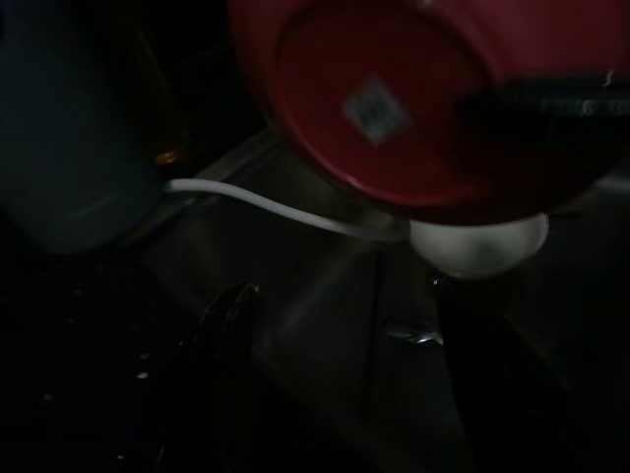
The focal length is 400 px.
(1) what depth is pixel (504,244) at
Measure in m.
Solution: 0.446 m.
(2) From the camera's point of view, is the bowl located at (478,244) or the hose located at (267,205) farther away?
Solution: The bowl.
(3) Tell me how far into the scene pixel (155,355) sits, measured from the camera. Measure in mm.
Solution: 213 mm.
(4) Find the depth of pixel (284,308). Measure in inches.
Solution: 18.1 in.
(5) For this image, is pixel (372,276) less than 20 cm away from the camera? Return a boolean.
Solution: False
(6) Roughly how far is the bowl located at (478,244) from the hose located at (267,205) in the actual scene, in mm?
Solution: 245 mm.
